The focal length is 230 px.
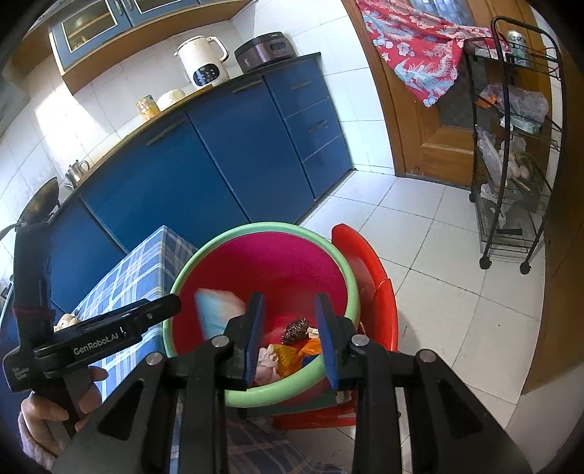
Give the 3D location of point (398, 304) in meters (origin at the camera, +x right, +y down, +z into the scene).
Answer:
(0.363, 0.213, 0.673)

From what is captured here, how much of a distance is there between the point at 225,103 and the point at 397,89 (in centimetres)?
76.4

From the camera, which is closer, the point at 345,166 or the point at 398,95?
the point at 398,95

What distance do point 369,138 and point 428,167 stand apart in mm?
371

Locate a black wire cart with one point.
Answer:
(518, 153)

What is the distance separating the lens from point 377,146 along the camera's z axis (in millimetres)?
1122

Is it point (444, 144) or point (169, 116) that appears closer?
point (169, 116)

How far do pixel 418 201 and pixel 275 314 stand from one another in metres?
0.91

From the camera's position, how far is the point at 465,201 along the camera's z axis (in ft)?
2.72

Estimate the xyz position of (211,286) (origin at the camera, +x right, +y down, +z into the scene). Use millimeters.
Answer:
(-123, 71, 328)

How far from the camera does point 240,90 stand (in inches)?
28.68

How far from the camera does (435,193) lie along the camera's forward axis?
95.1 centimetres

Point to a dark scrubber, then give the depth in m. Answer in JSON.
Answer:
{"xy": [295, 330], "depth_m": 0.429}

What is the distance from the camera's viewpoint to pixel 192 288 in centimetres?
30.1

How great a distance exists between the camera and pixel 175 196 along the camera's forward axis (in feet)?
2.33

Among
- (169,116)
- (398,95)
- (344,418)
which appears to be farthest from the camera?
(398,95)

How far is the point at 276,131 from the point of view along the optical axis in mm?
906

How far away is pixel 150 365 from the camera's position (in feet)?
0.19

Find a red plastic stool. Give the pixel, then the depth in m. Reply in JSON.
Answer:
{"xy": [372, 277], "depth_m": 0.252}

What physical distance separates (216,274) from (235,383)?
28.8cm
